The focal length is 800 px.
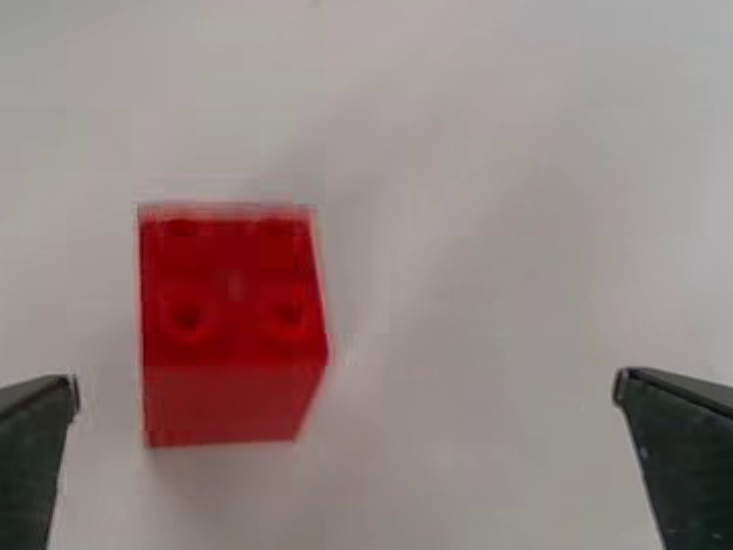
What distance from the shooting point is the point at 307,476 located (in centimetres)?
16.5

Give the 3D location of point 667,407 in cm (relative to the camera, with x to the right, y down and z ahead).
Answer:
(3.5, 1.5, 9.4)

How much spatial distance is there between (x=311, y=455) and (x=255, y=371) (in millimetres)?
41

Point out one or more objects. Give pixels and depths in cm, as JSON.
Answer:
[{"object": "red cube", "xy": [229, 324], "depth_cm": 13.5}]

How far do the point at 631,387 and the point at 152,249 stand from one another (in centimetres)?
8.2

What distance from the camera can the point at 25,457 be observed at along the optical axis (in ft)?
0.270

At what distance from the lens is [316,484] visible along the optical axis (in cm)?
16.5

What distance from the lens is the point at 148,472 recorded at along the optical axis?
6.24 inches

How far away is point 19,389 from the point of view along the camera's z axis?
9.0 cm

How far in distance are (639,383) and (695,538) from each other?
0.021 metres

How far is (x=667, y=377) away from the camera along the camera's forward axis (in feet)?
0.325

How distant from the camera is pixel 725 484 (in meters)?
0.081

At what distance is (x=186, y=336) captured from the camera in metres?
0.130

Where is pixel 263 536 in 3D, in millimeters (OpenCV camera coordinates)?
(-21, 53, 156)
